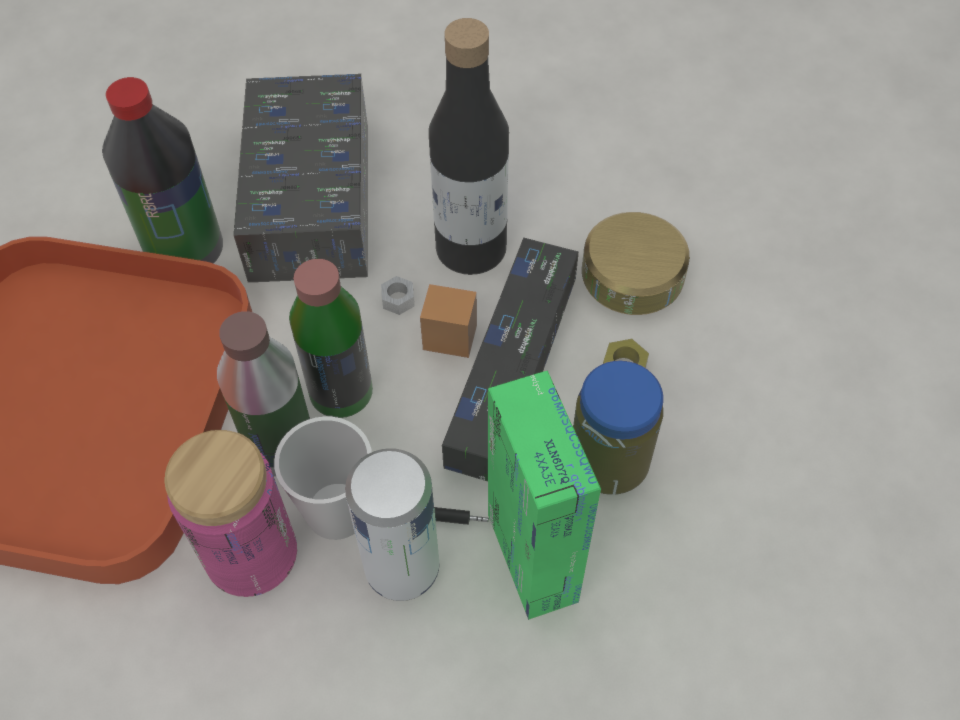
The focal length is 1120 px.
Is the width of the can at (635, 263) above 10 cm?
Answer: No.
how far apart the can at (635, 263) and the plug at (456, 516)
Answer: 25.2 cm.
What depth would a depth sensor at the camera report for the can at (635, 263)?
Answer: 89.5 cm.
